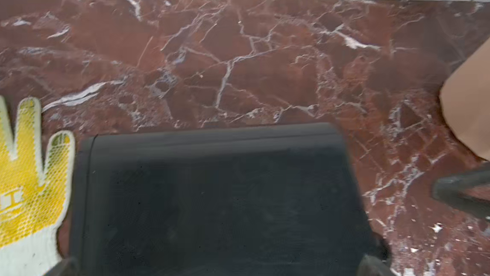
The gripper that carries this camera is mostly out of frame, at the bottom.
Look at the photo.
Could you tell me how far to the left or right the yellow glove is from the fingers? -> 24.0 cm to the left
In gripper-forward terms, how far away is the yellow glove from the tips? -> 18.8 cm
